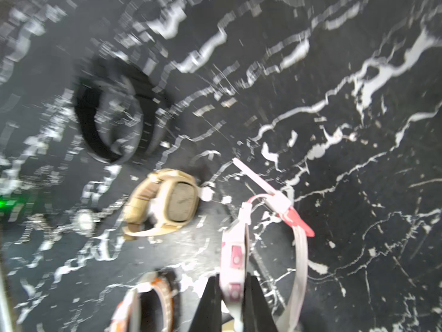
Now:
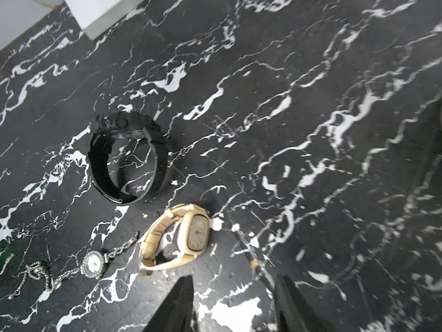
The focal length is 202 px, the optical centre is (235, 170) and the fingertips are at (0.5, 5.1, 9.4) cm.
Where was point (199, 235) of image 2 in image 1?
[183, 205]
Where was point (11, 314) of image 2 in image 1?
[21, 257]
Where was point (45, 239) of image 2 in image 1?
[45, 193]
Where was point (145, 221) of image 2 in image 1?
[134, 183]
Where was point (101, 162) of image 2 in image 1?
[87, 117]
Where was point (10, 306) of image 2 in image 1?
[19, 251]
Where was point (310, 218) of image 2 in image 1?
[315, 197]
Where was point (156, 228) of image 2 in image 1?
[141, 193]
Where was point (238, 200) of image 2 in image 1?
[232, 170]
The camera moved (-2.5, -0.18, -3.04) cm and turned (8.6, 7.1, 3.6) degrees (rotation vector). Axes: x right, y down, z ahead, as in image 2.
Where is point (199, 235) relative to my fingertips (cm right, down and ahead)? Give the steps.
In image 1: (183, 205)
Lens distortion: small
Without the rotation = (183, 205) rotated by (-8.6, -7.1, -3.6) degrees = (156, 244)
Disparity in x = 156 − 199 = -43 px
Pixels from centre = 156 − 235 = -79 px
Depth = (focal length × move right − pixels from centre × move ahead) / disparity = (202 × (-2.5) − (-79) × (-3.04)) / (-43) = (-505 − 240.16) / (-43) = -745.16 / (-43) = 17.3 cm
Right of the camera ≈ -3.1 cm
Down from the camera ≈ 5.2 cm
Offset = (right, down, depth) − fingertips = (-3.1, 5.2, 17.3) − (0.5, 5.1, 9.4) = (-3.6, 0.1, 7.9) cm
Would closing now pinch that exact spot? no
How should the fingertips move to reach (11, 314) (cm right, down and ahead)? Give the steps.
In image 1: (21, 257)
Lens distortion: small
Without the rotation = (21, 257) rotated by (-8.6, -7.1, -3.6) degrees = (-58, 334)
Disparity in x = -58 − 11 = -69 px
Pixels from centre = -58 − 235 = -293 px
Depth = (focal length × move right − pixels from centre × move ahead) / disparity = (202 × (-2.5) − (-293) × (-3.04)) / (-69) = (-505 − 890.72) / (-69) = -1395.72 / (-69) = 20.2 cm
Right of the camera ≈ -22.5 cm
Down from the camera ≈ 13.4 cm
Offset = (right, down, depth) − fingertips = (-22.5, 13.4, 20.2) − (0.5, 5.1, 9.4) = (-23.0, 8.3, 10.8) cm
Would closing now pinch that exact spot? no
